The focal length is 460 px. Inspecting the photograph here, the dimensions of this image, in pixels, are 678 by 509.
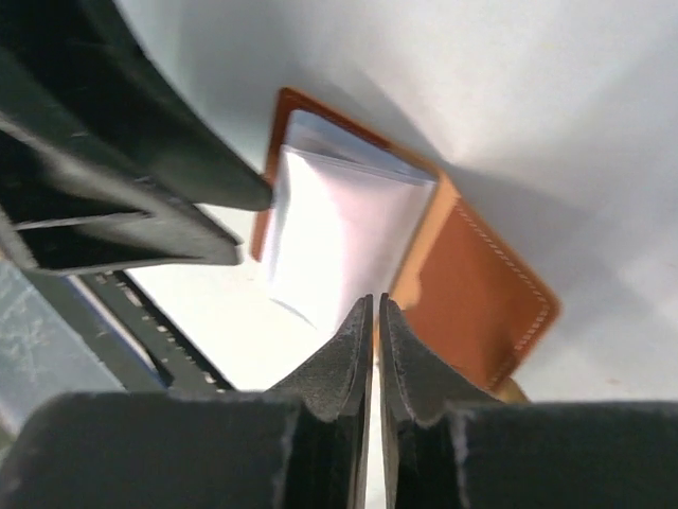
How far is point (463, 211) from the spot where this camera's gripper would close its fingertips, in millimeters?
64

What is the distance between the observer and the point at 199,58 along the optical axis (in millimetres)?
234

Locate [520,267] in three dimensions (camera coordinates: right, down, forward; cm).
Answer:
(7.5, 0.5, 18.1)

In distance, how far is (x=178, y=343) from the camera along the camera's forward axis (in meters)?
0.363

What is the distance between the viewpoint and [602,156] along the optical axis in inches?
5.91

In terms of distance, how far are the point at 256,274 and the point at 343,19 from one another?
150mm

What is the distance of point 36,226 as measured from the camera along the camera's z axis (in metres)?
0.177

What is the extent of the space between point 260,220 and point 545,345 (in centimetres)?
15.7

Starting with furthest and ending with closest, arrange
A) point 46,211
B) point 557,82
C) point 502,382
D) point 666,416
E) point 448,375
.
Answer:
1. point 502,382
2. point 46,211
3. point 557,82
4. point 448,375
5. point 666,416

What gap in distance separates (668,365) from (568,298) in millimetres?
45

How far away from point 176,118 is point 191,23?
65 mm

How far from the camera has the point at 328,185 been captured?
0.625 ft

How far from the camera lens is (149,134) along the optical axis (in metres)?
0.204

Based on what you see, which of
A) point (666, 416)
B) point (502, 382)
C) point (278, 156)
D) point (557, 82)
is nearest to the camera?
point (666, 416)

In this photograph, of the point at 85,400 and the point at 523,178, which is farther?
the point at 523,178

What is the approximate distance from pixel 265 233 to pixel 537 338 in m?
0.150

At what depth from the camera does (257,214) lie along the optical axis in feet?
0.830

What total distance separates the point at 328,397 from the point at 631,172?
0.443 ft

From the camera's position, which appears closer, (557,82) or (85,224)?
(557,82)

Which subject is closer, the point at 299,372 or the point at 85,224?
the point at 299,372

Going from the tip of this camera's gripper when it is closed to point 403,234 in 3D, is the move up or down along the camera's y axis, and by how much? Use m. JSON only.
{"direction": "up", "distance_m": 0.025}

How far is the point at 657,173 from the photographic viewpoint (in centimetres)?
14.3

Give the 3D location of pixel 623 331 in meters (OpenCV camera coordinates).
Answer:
(0.112, 0.030, 0.169)

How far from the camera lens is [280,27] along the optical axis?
0.660 ft

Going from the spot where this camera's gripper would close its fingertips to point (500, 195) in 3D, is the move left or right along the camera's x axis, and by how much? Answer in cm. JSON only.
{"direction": "right", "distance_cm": 5.2}

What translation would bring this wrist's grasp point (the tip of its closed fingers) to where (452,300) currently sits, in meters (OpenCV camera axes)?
(0.039, 0.004, 0.051)

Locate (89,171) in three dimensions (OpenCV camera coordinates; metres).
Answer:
(-0.085, -0.028, 0.163)
